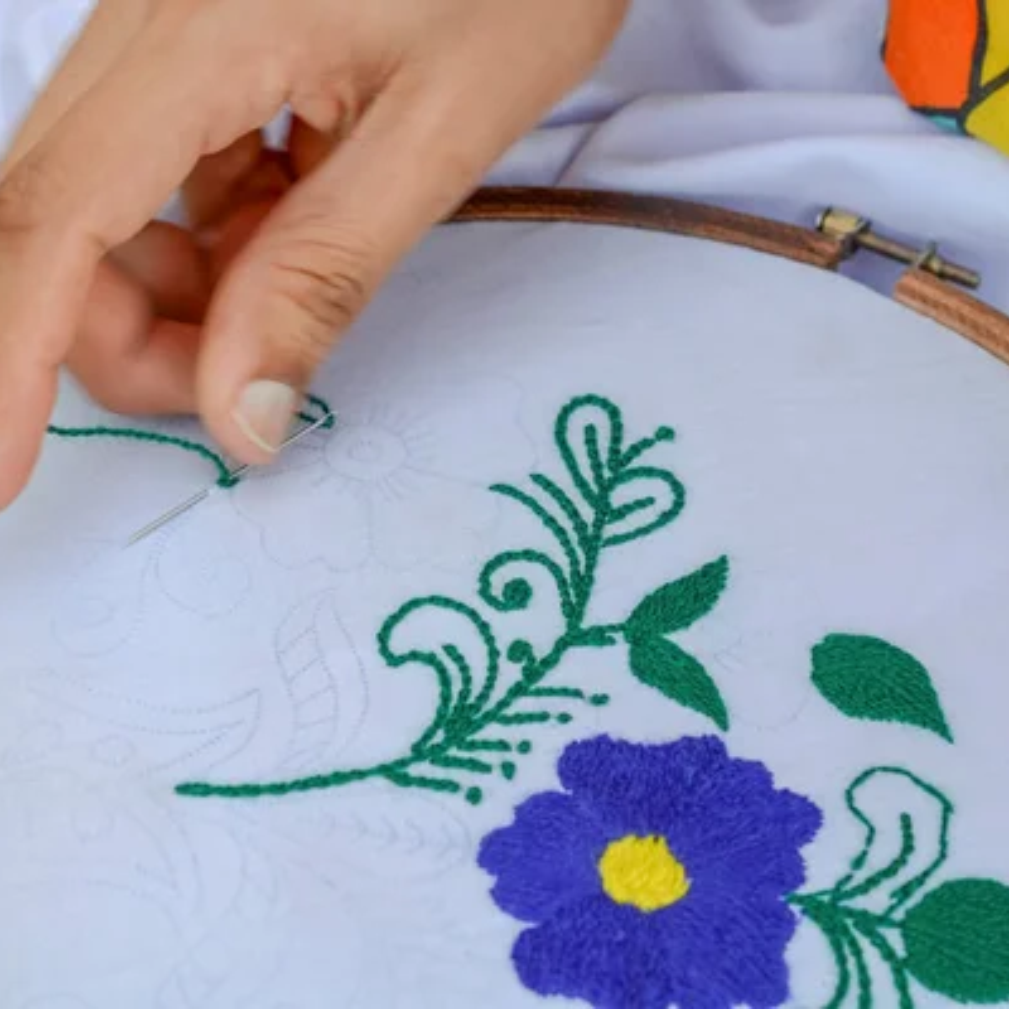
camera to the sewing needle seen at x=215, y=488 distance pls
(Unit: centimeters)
About 40.8 centimeters from the camera.

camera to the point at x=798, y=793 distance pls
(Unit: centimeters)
About 36.9 centimeters from the camera.

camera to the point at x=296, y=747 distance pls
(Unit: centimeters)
About 37.3 centimeters from the camera.

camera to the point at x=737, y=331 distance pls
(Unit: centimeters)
About 43.1 centimeters from the camera.

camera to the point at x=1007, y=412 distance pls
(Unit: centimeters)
About 41.5 centimeters from the camera.

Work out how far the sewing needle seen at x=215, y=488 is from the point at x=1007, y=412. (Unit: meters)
~0.130 meters

